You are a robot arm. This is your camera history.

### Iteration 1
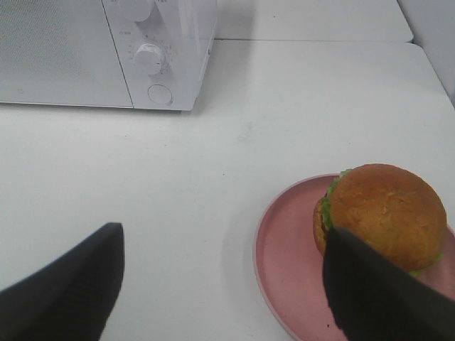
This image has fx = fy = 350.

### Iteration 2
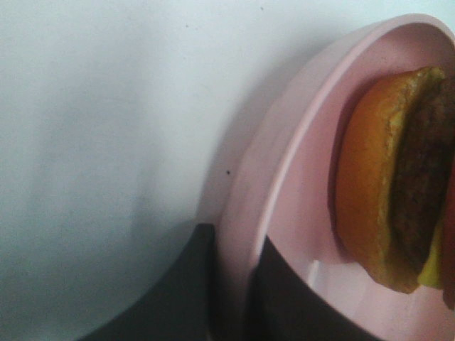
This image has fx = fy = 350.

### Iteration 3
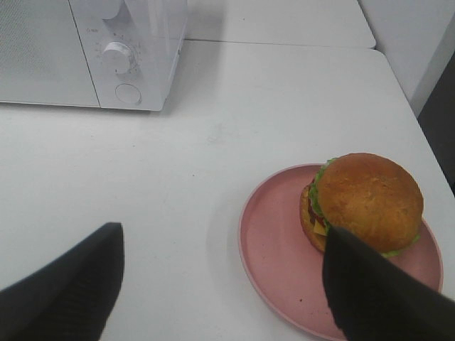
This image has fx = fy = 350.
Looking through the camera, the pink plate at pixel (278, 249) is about 387 mm away.
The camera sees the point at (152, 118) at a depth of 536 mm.
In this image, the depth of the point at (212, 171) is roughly 468 mm.
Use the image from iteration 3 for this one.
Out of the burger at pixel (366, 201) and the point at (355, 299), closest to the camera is the point at (355, 299).
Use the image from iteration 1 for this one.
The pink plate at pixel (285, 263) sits 376 mm from the camera.
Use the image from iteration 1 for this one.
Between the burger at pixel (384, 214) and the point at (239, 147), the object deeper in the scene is the point at (239, 147).
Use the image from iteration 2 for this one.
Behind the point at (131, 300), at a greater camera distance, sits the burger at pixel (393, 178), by 28 mm.
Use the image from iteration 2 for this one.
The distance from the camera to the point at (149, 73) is 107 mm.
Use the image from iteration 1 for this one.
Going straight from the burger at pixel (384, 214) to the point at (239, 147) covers 239 mm.
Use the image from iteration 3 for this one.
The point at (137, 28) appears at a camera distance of 434 mm.
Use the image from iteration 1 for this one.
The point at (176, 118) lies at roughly 547 mm from the camera.
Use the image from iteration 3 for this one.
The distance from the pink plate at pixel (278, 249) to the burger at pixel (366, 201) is 113 mm.
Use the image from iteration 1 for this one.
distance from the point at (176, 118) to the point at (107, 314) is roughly 459 mm
